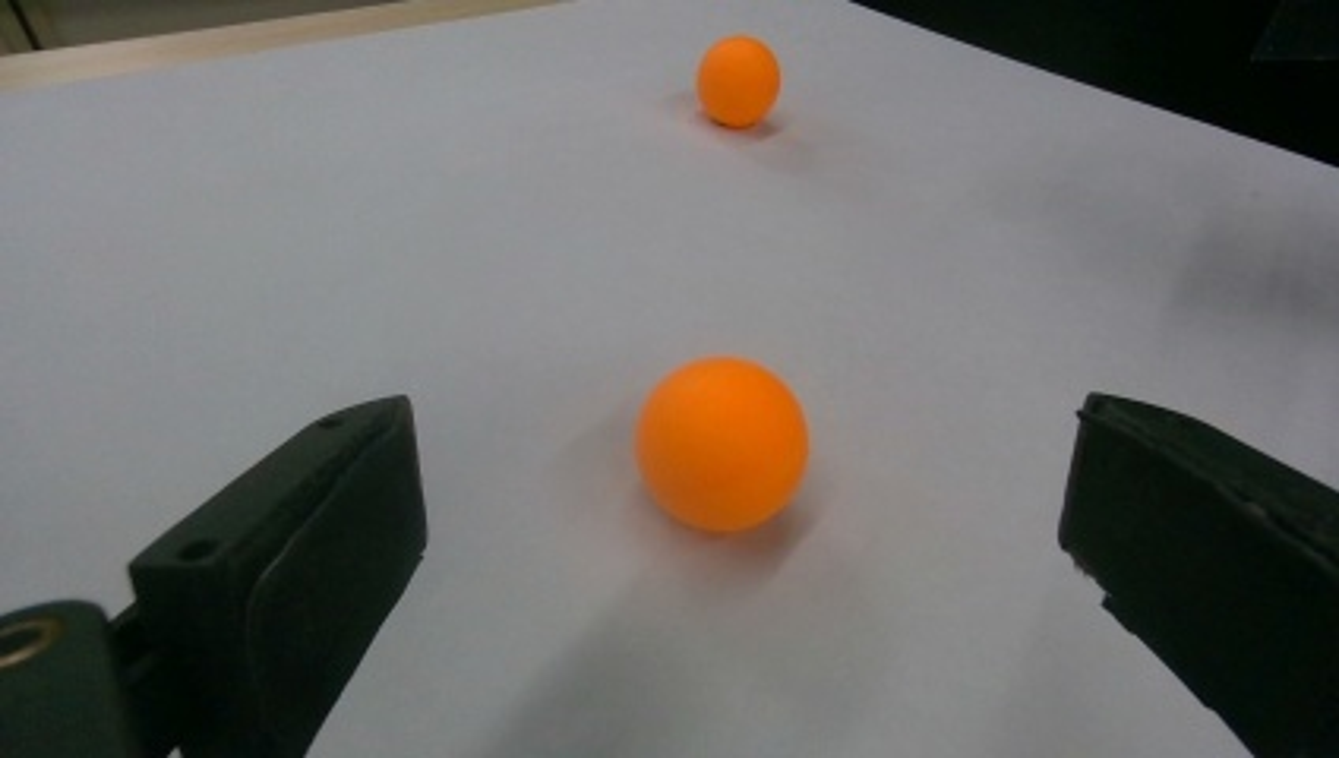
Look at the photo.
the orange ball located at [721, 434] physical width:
3.7 centimetres
